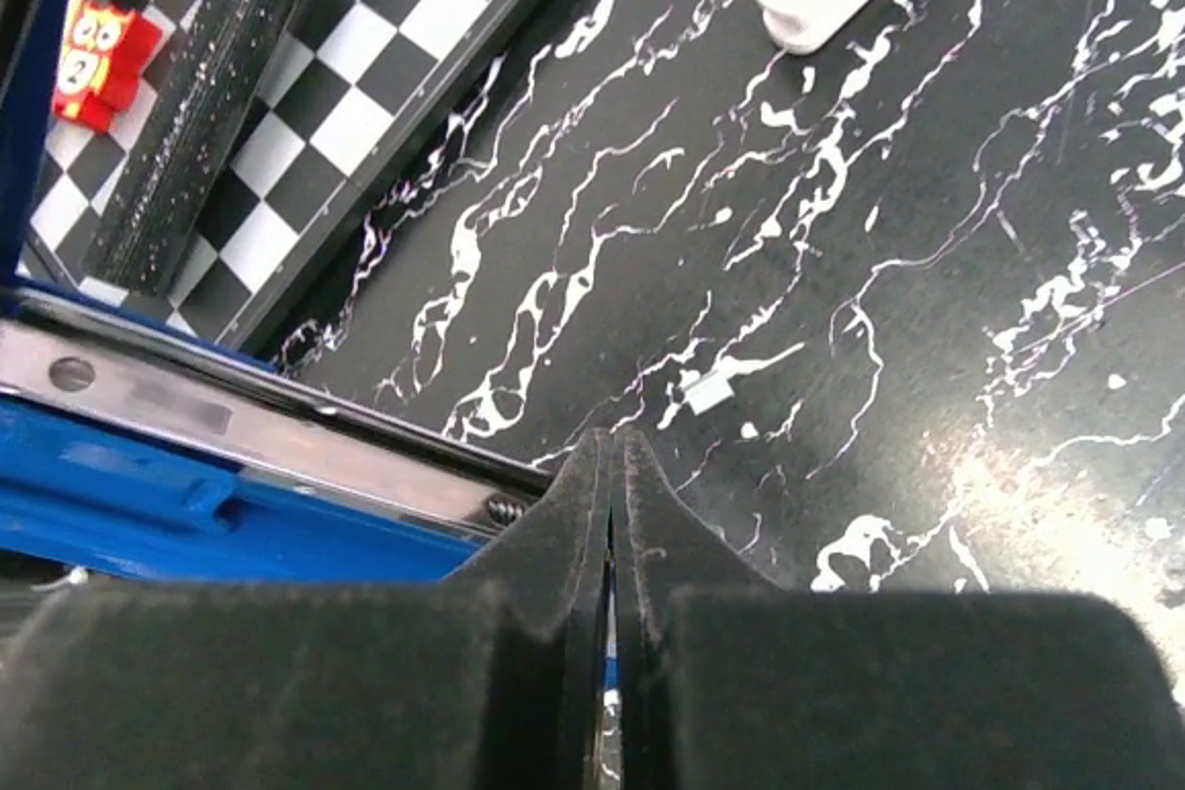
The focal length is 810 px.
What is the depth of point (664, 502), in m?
0.11
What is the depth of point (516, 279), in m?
0.36
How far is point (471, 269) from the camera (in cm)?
37.1
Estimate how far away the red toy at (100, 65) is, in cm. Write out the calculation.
True size: about 6.8 cm
Edges: (79, 122), (122, 11)
Size in pixels = sqrt((122 - 79)^2 + (122 - 11)^2) = 119 px
Distance = focal length * true size / size in pixels = 810 * 6.8 / 119 = 46.3 cm
